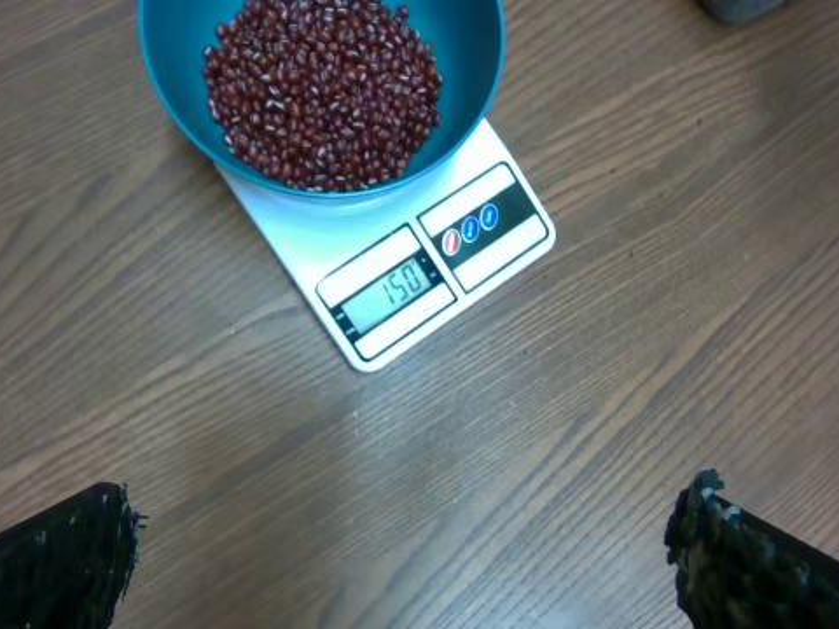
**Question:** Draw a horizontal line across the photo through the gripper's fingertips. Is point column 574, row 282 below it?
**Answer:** No

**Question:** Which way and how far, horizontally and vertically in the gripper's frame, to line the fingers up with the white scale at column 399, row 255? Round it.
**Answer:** 0.01 m to the left and 0.04 m down

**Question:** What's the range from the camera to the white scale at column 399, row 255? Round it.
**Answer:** About 0.33 m

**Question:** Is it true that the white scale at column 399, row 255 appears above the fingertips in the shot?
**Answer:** Yes

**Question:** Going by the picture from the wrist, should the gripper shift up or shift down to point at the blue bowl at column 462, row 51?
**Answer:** Up

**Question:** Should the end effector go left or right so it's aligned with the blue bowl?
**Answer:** Right

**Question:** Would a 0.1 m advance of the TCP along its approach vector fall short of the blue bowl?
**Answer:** Yes

